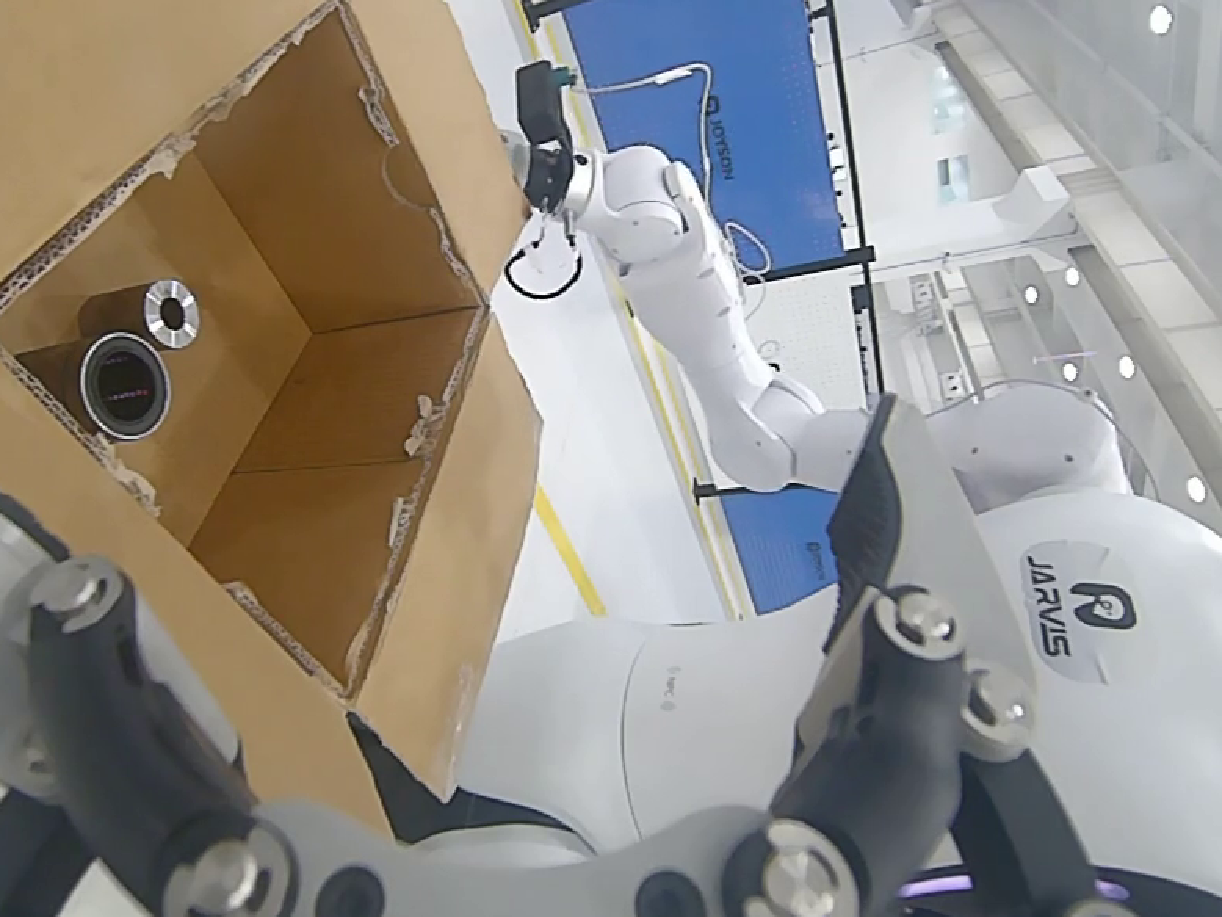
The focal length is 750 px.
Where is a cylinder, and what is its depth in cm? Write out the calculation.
Pixel: (126, 384)
Endpoints: (74, 341), (156, 428)
Size in pixels = sqrt((156 - 74)**2 + (428 - 341)**2) = 120 px
Physical size ~ 5.3 cm
Depth = focal length * physical size / size in pixels = 750 * 5.3 / 120 = 33.1 cm
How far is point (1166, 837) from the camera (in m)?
0.34
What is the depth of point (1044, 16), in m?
5.96
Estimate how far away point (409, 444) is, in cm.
45.1
